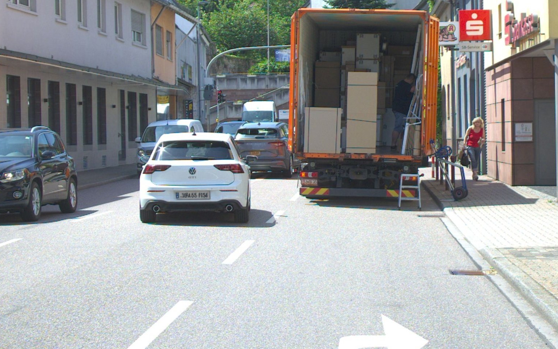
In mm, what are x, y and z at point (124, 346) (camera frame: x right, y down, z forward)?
(-1108, 1229, 8972)

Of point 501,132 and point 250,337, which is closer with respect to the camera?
point 250,337

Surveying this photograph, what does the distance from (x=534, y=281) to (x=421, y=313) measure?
6.23ft

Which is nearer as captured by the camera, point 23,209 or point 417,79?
point 23,209

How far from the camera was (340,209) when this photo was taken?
925 inches

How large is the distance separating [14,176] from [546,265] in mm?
10362

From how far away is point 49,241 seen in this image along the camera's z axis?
1711cm

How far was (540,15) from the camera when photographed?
2603 cm

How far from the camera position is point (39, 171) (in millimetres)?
21310

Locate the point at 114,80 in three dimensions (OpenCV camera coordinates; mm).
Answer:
(-5844, -3329, 44294)

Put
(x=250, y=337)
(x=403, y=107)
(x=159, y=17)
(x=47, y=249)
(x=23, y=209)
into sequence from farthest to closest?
1. (x=159, y=17)
2. (x=403, y=107)
3. (x=23, y=209)
4. (x=47, y=249)
5. (x=250, y=337)

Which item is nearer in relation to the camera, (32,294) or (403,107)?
(32,294)

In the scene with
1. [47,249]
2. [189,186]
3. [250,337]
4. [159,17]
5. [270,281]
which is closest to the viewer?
[250,337]

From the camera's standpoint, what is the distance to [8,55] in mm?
29643

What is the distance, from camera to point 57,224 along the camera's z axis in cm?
2030

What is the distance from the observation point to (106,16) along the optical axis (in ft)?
142

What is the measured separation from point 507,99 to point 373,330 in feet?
76.6

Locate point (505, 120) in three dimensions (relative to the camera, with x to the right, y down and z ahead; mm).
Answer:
(5991, -1417, 32820)

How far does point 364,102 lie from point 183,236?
8005mm

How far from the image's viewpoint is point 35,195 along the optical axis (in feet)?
68.8

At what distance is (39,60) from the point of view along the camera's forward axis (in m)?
32.0

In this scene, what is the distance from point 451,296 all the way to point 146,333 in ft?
11.5

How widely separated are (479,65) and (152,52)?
16007 millimetres
